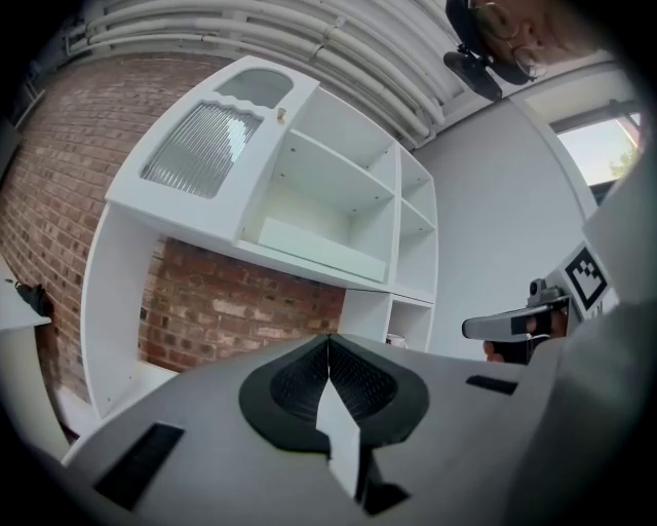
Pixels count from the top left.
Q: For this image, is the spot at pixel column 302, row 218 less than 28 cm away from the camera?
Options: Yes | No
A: No
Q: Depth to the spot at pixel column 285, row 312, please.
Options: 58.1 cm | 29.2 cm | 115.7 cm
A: 58.1 cm
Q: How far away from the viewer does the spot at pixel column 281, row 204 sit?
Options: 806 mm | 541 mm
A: 541 mm
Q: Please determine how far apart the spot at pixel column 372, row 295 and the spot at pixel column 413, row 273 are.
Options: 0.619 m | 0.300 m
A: 0.300 m
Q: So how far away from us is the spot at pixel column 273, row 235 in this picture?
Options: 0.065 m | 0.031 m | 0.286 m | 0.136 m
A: 0.286 m
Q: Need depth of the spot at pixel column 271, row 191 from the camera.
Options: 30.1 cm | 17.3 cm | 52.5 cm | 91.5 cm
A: 52.5 cm
